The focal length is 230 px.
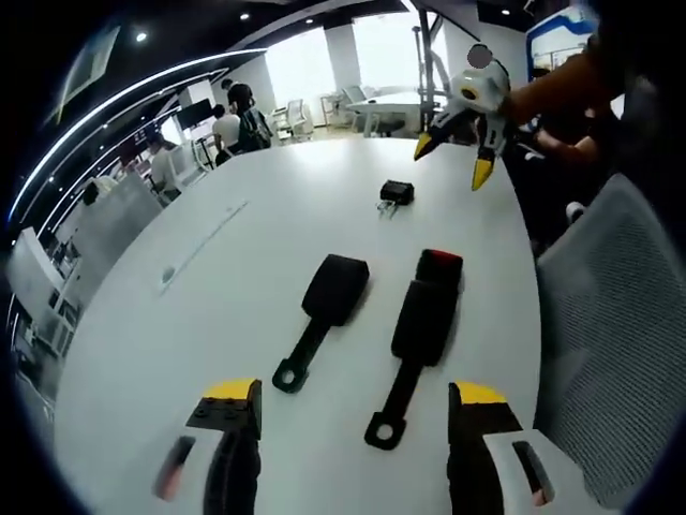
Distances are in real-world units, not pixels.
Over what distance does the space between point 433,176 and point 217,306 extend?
445 mm

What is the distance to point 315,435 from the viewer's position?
158 mm

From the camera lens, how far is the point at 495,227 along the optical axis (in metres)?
0.291

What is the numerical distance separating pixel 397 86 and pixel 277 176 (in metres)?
3.484

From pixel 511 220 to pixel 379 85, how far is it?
148.54 inches

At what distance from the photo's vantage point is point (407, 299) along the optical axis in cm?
20.0

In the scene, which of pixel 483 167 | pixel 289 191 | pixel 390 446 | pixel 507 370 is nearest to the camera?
pixel 390 446

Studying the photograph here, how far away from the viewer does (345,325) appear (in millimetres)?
227

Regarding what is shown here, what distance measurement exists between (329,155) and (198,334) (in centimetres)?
52.7

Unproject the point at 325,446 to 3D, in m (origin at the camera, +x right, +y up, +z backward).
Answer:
(-0.022, -0.147, -0.150)

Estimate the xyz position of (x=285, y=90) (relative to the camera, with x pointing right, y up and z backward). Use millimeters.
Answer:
(-1210, 3332, -3049)

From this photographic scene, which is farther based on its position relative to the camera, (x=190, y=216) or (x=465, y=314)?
(x=190, y=216)

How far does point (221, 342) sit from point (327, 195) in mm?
303

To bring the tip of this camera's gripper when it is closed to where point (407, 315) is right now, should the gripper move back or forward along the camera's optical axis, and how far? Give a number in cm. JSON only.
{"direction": "forward", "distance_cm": 7.5}

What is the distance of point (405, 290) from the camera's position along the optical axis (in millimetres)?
245

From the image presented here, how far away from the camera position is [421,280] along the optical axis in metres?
0.222

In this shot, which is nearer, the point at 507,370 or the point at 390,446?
the point at 390,446

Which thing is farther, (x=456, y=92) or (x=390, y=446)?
(x=456, y=92)

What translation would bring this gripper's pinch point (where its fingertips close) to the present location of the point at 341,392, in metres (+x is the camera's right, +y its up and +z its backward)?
(-0.013, -0.048, -0.067)

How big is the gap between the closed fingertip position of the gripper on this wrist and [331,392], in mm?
86

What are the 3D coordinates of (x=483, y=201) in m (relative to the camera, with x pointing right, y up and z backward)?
(0.233, 0.126, -0.338)

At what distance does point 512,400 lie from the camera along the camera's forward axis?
144 millimetres

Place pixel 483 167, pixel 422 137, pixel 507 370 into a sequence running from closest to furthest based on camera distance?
pixel 507 370 → pixel 483 167 → pixel 422 137

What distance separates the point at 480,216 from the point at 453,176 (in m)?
0.141

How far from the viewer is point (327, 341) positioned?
8.55 inches

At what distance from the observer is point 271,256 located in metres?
0.311

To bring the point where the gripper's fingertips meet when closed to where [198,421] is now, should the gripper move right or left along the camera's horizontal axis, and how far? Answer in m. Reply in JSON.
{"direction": "left", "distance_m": 0.063}
